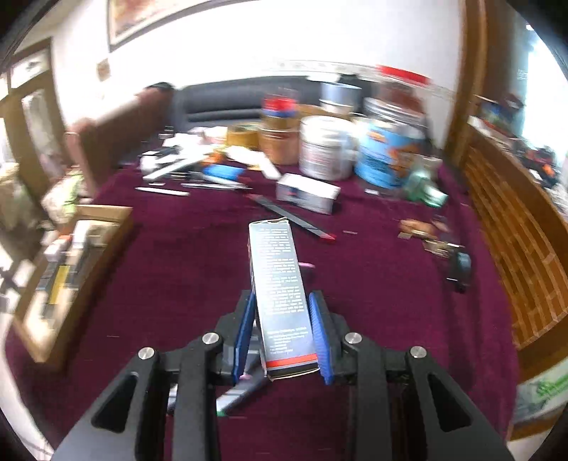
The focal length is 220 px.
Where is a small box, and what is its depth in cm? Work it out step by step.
Position in the image: (283, 316)
Edges: (256, 302), (304, 294)
Apparent size = √((304 - 256)² + (302 - 294)²) = 49 px
Real size ≈ 2.6 cm
Distance = focal length × real size / apparent size = 220 × 2.6 / 49 = 11.7 cm
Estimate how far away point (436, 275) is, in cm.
24.2
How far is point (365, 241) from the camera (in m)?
0.289
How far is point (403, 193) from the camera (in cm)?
34.0
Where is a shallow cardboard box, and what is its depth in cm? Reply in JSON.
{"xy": [123, 215], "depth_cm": 29.3}
